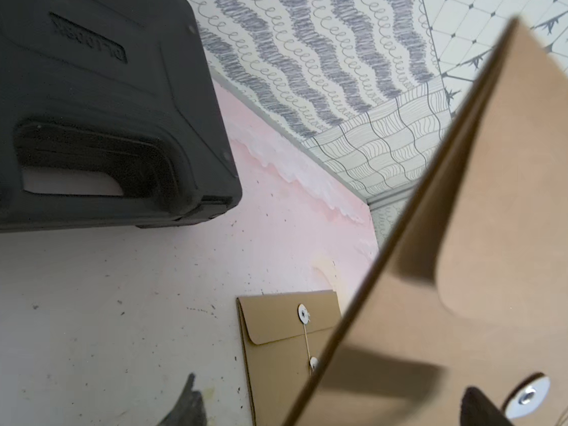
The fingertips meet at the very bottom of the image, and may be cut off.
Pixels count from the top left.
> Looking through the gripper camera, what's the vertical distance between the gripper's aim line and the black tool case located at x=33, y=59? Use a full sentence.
In the gripper's frame, the black tool case sits relative to its pointing line, up or down, at 7.7 cm up.
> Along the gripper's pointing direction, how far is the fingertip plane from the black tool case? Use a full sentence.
The along-axis distance from the fingertips to the black tool case works out to 11.7 cm.
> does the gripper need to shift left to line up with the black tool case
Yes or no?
Yes.
